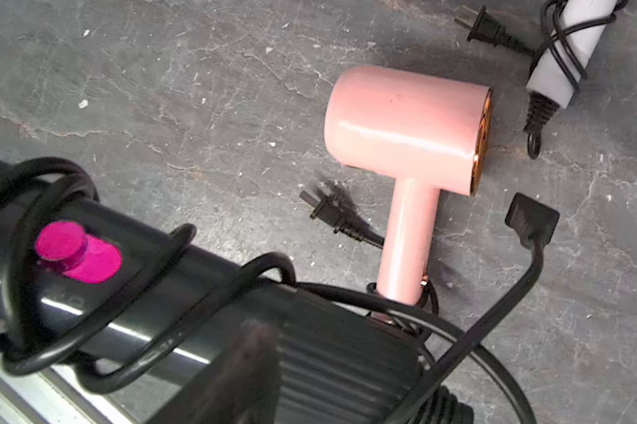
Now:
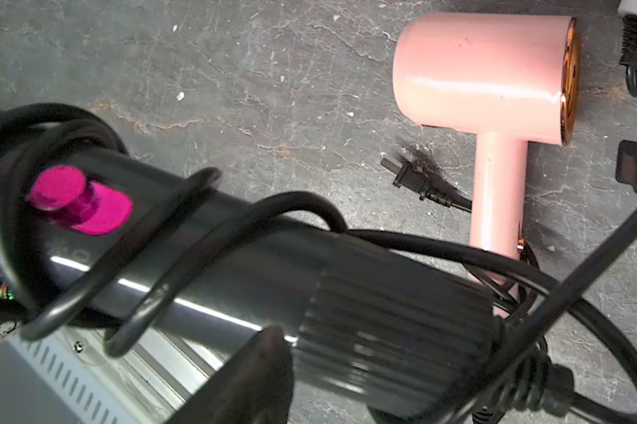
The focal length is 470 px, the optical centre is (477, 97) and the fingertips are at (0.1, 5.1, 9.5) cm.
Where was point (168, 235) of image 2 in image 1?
[154, 287]
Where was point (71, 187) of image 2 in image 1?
[73, 241]
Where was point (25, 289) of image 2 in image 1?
[19, 330]
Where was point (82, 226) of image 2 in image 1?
[73, 274]
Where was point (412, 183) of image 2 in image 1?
[328, 216]
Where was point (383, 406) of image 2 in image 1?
out of view
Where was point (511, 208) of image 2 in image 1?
[419, 248]
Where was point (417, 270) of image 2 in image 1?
[357, 322]
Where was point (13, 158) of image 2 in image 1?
[20, 212]
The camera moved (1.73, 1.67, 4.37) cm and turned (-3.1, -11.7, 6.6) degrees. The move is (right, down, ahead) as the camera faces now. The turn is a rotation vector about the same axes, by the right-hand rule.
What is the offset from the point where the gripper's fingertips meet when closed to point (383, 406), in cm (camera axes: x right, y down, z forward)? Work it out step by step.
Same point in image 1: out of view, so can't triangulate
Depth by eye ≈ 13.4 cm
Right of the camera ≈ -2.7 cm
Down from the camera ≈ 8.3 cm
From the fingertips = (right, down, depth) - fingertips = (-2.7, 8.3, 13.4) - (0.1, 5.1, 9.5) = (-2.8, 3.2, 3.9) cm
Would the fingertips close on that exact spot? no
